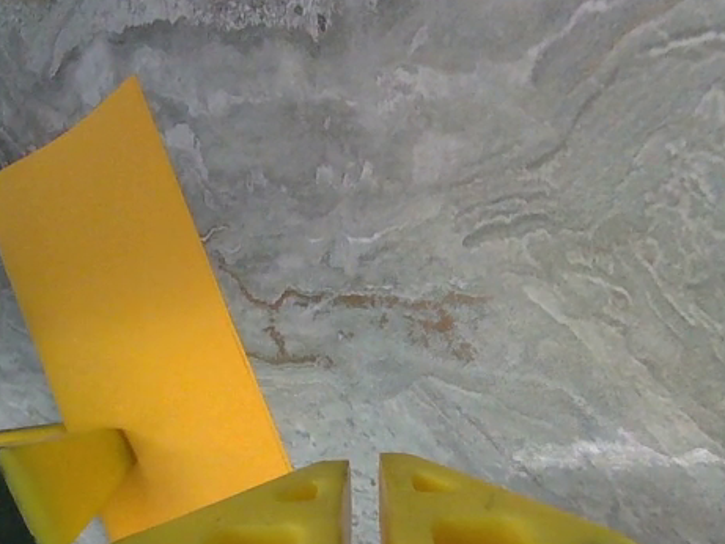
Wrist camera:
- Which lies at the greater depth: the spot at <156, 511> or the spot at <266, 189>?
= spot at <156, 511>
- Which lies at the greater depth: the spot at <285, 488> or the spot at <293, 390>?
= spot at <293, 390>
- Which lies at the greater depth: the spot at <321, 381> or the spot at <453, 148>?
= spot at <321, 381>
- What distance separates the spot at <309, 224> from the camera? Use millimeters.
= 138
